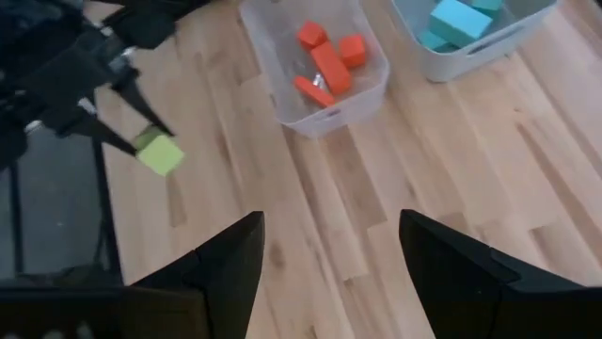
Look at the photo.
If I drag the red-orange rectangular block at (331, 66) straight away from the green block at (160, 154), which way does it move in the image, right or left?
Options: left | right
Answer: right
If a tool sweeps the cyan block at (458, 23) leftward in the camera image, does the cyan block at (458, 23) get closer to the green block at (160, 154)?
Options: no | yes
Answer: yes
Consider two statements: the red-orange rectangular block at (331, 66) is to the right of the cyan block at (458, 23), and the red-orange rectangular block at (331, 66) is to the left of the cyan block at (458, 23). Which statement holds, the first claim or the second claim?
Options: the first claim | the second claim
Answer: the second claim
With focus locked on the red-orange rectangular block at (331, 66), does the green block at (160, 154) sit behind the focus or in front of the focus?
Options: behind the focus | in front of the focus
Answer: in front of the focus
